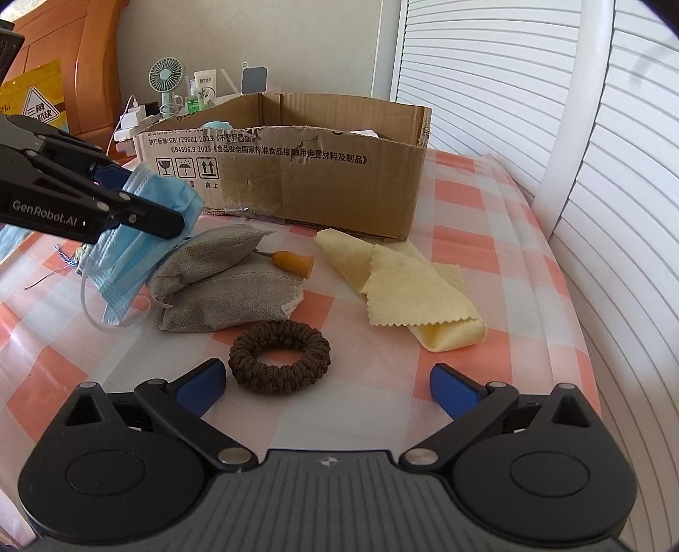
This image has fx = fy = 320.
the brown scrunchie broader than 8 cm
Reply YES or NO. NO
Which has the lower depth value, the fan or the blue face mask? the blue face mask
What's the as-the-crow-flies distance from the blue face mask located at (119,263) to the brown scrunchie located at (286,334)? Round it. approx. 10 cm
